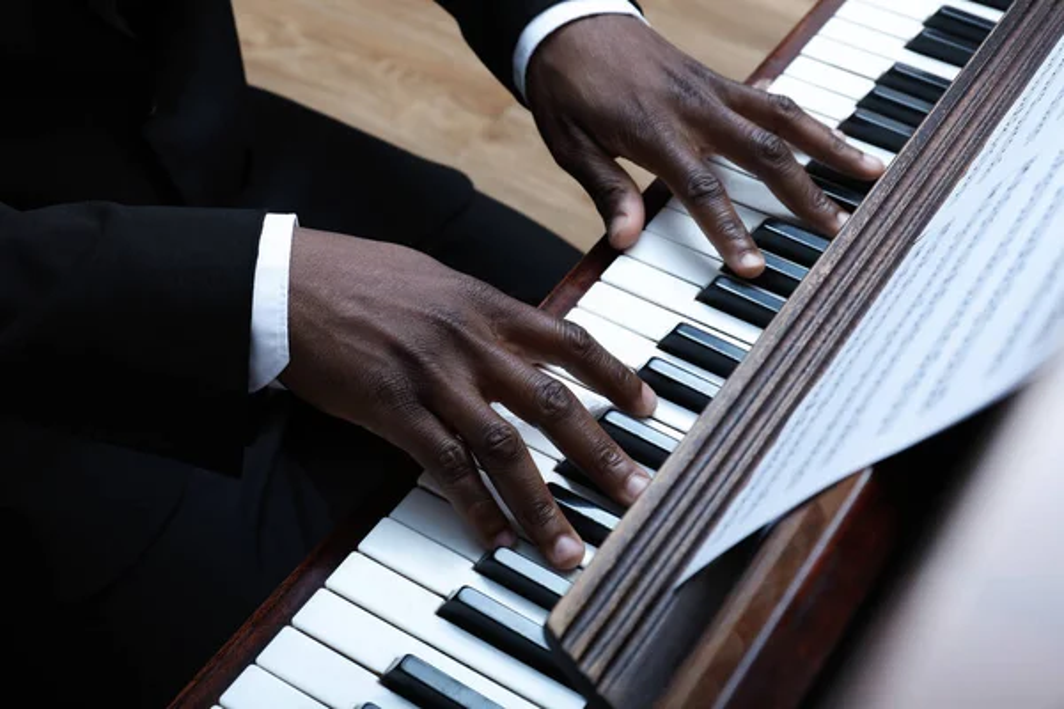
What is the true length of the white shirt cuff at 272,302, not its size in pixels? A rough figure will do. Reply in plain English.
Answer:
I'd say 81 mm.
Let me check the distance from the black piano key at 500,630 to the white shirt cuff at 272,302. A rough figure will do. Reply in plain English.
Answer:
Straight line: 186 mm.
